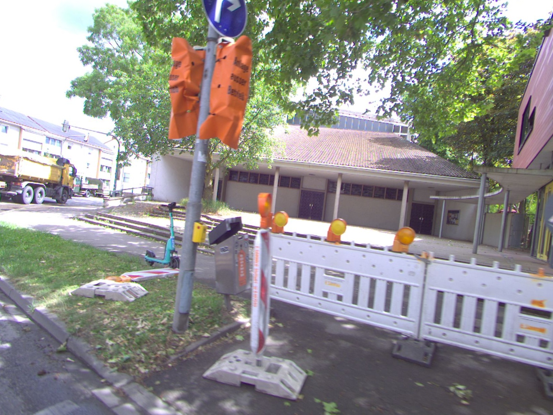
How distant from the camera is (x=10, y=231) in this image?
8962 millimetres

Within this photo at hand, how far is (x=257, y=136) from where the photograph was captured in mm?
17047

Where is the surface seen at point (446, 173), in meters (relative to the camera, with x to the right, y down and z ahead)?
(12.07, -2.32, 23.64)

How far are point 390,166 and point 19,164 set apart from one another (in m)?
23.2

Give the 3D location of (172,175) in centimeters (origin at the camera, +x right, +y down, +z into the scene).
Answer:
(-851, -251, 2876)

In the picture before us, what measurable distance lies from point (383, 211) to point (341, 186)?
21.0 feet

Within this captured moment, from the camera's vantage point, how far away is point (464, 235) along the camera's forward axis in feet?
76.8

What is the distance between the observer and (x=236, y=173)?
31.9 meters

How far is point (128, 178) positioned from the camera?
68061 mm

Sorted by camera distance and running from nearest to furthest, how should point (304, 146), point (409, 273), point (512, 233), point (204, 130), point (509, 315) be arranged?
1. point (204, 130)
2. point (409, 273)
3. point (509, 315)
4. point (512, 233)
5. point (304, 146)

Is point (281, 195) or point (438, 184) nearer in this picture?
point (438, 184)

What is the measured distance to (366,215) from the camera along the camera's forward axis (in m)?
29.1

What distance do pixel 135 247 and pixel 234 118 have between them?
21.5 feet

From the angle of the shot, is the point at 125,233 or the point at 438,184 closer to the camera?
the point at 125,233

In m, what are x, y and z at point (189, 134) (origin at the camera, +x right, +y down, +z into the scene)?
(-0.94, -0.76, 3.78)

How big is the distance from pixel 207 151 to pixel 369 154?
27920 mm

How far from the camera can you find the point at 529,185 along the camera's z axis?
11847mm

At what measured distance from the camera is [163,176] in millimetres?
27695

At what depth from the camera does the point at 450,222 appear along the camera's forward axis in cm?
2581

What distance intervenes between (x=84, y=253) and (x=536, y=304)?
7175 mm

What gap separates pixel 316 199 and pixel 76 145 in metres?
52.5

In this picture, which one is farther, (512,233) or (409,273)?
(512,233)

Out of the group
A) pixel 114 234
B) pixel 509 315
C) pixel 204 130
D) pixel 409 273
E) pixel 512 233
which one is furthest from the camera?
pixel 512 233
